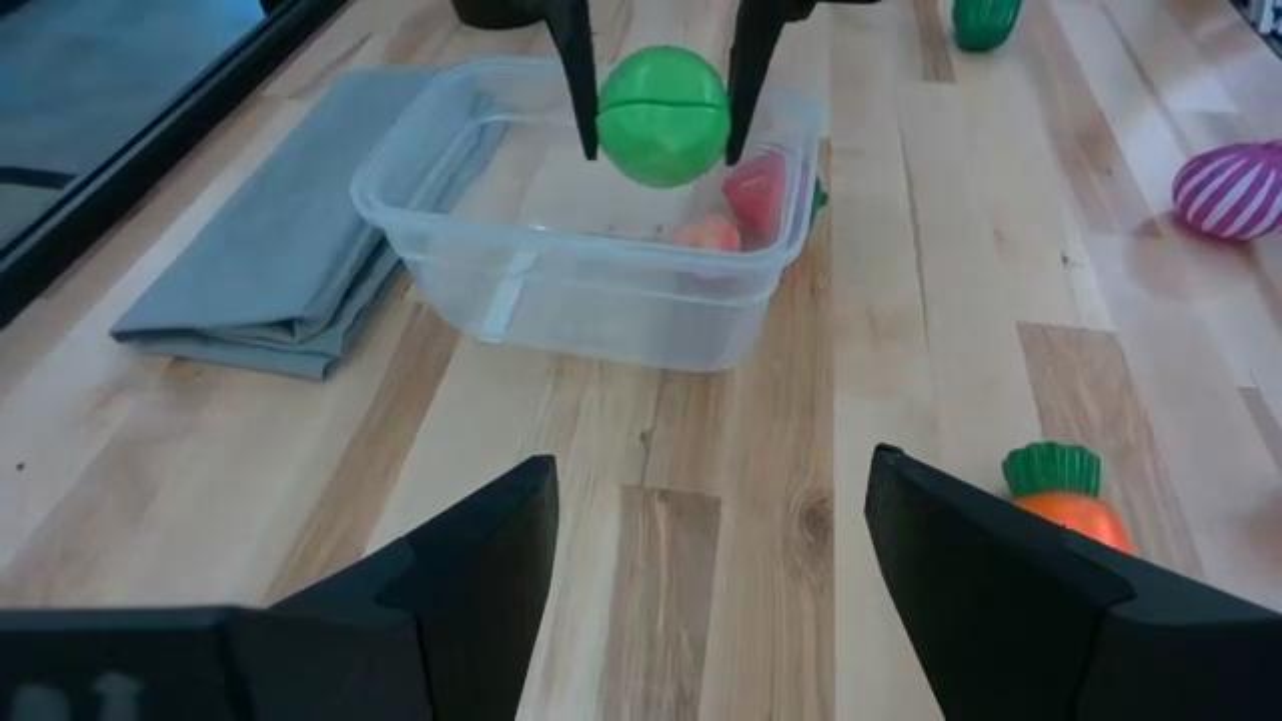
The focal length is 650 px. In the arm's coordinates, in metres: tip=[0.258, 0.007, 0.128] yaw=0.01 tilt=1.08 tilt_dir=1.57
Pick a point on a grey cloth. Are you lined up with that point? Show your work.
Grey cloth: pixel (265, 293)
Going straight down, the gripper lands at: (673, 707)
Offset right in the image: about -0.186 m
Offset up in the image: about 0.168 m
Image right, in the arm's axes = (cos(yaw), sin(yaw)) = (cos(0.01), sin(0.01)) = (1.000, 0.010)
Image up, in the arm's axes = (-sin(yaw), cos(yaw)) = (-0.010, 1.000)
Move = offset right * image right + offset up * image up = -0.186 * (1.000, 0.010) + 0.168 * (-0.010, 1.000) = (-0.188, 0.166) m
Target = tip + move = (0.258, 0.007) + (-0.188, 0.166) = (0.070, 0.173) m
Distance to move = sqrt((-0.188)^2 + 0.166^2) = 0.251 m
Lined up (within 0.02 m)? 0.251 >= 0.02, so no
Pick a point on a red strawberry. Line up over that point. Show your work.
Red strawberry: pixel (754, 181)
Going straight down, the gripper lands at: (673, 707)
Offset right in the image: about 0.042 m
Offset up in the image: about 0.219 m
Image right, in the arm's axes = (cos(yaw), sin(yaw)) = (cos(0.01), sin(0.01)) = (1.000, 0.010)
Image up, in the arm's axes = (-sin(yaw), cos(yaw)) = (-0.010, 1.000)
Move = offset right * image right + offset up * image up = 0.042 * (1.000, 0.010) + 0.219 * (-0.010, 1.000) = (0.040, 0.219) m
Target = tip + move = (0.258, 0.007) + (0.040, 0.219) = (0.298, 0.226) m
Distance to move = sqrt(0.040^2 + 0.219^2) = 0.223 m
Lined up already (within 0.02 m)? 0.223 >= 0.02, so no
